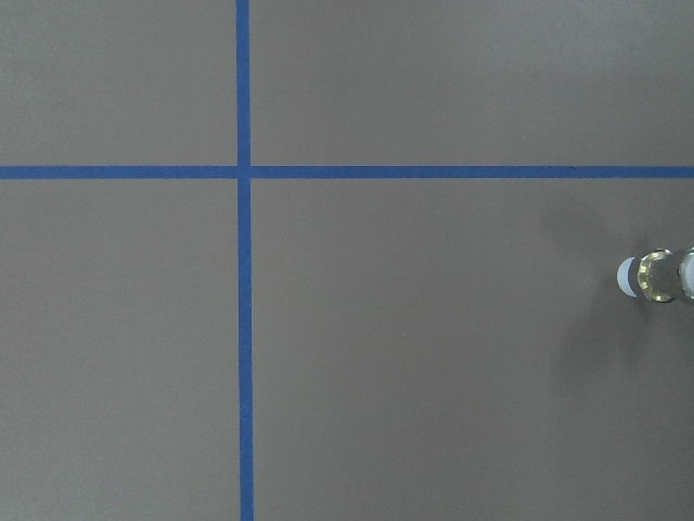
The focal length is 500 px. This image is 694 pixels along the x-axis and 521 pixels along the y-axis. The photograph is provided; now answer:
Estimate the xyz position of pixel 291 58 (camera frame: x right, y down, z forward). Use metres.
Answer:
(-0.045, -0.163, 0.401)

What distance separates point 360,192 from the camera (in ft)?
1.322

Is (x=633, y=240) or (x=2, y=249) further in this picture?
(x=633, y=240)

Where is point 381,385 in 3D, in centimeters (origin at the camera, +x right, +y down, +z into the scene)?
(2.7, 9.8, 40.1)

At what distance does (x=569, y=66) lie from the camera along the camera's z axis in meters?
0.421

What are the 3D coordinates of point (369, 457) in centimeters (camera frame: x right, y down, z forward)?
(1.8, 15.4, 39.8)

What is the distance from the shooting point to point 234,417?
1.280ft

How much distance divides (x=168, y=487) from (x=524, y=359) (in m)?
0.297

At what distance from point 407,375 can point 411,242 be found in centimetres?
10.6

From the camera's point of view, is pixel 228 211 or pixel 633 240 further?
pixel 633 240

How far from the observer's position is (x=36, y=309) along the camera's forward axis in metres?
0.380

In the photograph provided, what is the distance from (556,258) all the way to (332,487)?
25.9cm

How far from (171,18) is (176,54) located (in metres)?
0.029

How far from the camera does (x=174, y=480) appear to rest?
0.385 meters

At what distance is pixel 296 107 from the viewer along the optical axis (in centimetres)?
40.0

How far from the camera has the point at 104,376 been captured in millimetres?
383

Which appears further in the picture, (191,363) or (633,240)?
(633,240)

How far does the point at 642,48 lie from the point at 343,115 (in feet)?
0.866

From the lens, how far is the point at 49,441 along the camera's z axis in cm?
37.8

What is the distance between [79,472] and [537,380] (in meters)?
0.365

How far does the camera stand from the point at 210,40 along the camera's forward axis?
1.298ft
